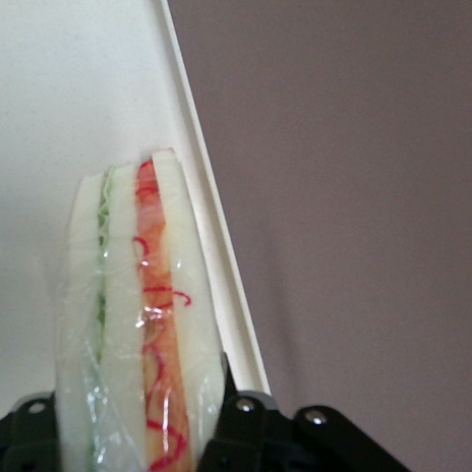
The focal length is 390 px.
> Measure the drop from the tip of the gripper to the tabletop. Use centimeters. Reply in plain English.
The tool tip's height over the tabletop is 4 cm.
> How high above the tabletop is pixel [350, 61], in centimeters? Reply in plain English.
Relative to the tabletop, the height of pixel [350, 61] is 0 cm.
